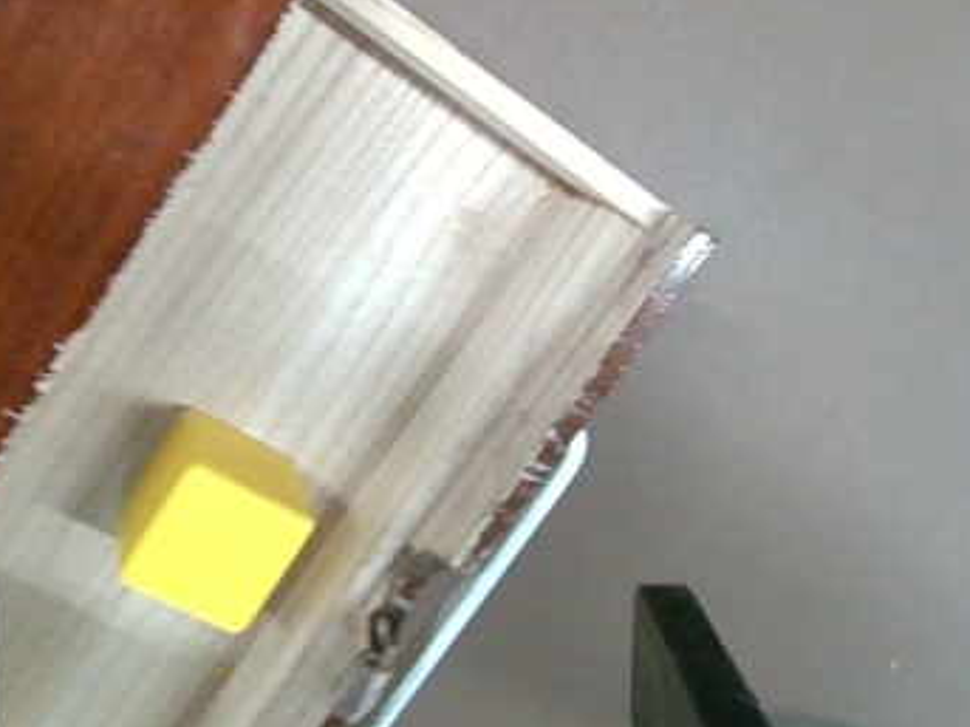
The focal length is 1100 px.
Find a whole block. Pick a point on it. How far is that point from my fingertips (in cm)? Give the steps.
Where the fingertips would meet: at (310, 641), depth ≈ 16.4 cm
Whole block: at (221, 521), depth ≈ 36.5 cm
Ahead = object depth - fingertip depth = 36.5 - 16.4 = 20.1 cm
Right of the fingertips ≈ -4.2 cm
Down from the fingertips ≈ 3.6 cm
Total distance = sqrt(ahead^2 + right^2 + down^2) = sqrt(20.1^2 + (-4.2)^2 + 3.6^2) = 20.8 cm
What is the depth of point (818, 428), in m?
0.597
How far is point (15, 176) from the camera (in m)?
0.291
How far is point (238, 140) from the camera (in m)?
0.388
